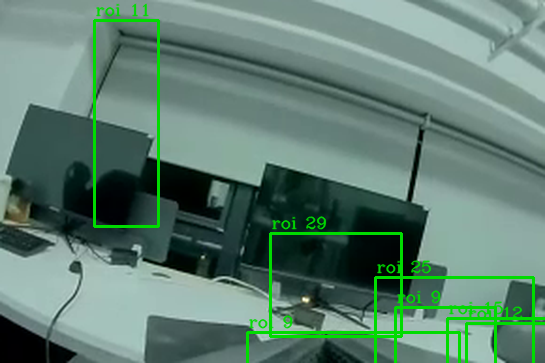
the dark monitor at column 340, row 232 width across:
13.1 in
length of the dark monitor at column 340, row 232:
23.9 in
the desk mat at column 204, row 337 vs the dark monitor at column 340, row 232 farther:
the dark monitor
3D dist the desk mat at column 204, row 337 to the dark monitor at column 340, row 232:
20.9 in
